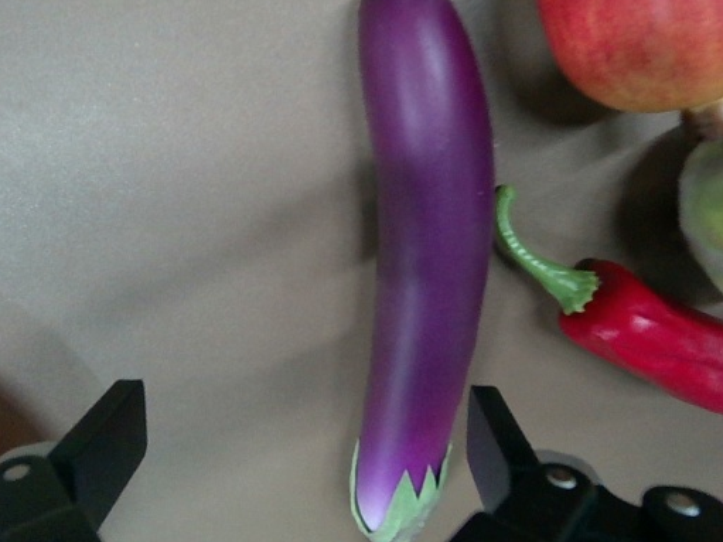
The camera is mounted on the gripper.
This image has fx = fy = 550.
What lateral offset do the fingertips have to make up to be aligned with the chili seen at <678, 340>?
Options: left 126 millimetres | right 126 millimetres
right 126 millimetres
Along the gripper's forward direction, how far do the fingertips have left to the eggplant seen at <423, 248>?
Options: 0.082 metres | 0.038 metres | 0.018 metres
0.018 metres
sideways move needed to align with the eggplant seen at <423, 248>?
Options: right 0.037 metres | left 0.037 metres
right 0.037 metres
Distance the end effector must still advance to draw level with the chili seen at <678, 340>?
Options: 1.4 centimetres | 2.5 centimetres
2.5 centimetres
